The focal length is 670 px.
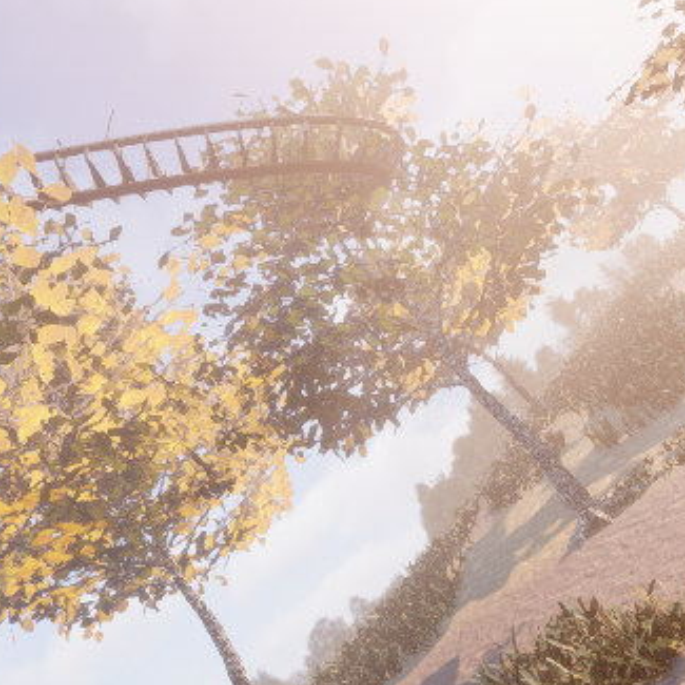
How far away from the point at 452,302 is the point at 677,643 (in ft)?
117

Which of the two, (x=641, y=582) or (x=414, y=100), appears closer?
(x=641, y=582)

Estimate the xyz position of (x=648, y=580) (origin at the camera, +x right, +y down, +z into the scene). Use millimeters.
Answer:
(6706, 5209, 14864)

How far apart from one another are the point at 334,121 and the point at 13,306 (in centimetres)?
1168

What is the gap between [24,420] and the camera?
22368 mm

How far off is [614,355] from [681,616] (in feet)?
88.5

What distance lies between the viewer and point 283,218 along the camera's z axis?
81.0 feet

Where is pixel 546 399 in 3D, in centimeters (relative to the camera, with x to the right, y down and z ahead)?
(1279, 352, 4224)

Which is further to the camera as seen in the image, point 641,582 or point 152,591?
point 152,591

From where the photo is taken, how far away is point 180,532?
28.0m

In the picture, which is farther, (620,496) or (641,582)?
(620,496)

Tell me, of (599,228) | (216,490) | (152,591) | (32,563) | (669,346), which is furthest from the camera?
(599,228)

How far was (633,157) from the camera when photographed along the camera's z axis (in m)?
38.5

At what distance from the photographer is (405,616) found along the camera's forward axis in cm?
2805

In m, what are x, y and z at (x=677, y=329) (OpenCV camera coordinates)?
(15.96, -0.63, 32.16)

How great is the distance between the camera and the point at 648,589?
14.4 m

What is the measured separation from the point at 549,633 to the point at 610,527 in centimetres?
592

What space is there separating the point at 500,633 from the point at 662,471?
6.97m

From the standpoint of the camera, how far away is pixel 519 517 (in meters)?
30.1

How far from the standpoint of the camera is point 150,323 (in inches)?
1205

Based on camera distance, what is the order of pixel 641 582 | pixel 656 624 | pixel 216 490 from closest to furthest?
1. pixel 656 624
2. pixel 641 582
3. pixel 216 490

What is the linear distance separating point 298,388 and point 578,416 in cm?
1857

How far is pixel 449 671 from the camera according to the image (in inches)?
809
